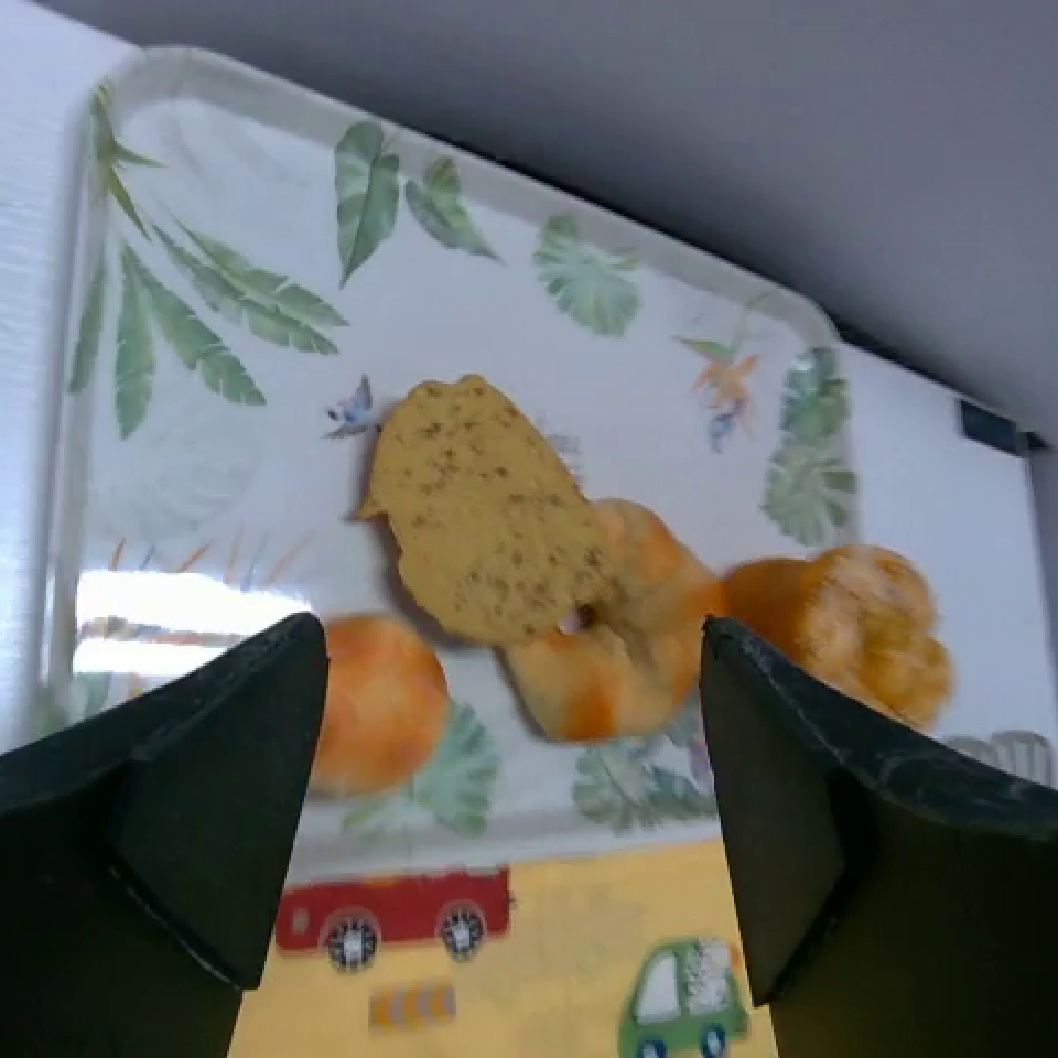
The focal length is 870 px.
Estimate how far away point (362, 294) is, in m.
0.345
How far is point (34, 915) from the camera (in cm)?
6.4
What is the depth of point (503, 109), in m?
0.387
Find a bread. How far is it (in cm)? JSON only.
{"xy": [497, 530], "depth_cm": 32.2}
